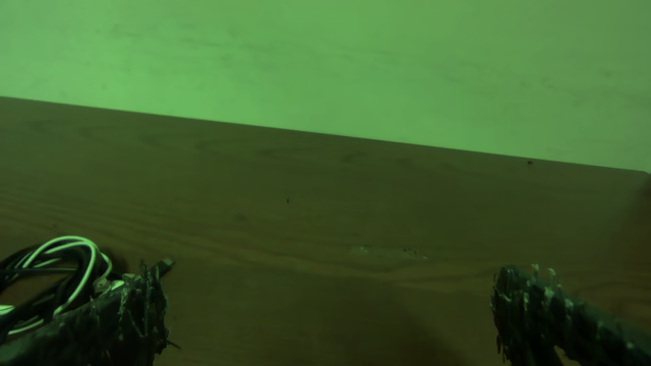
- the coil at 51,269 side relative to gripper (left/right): left
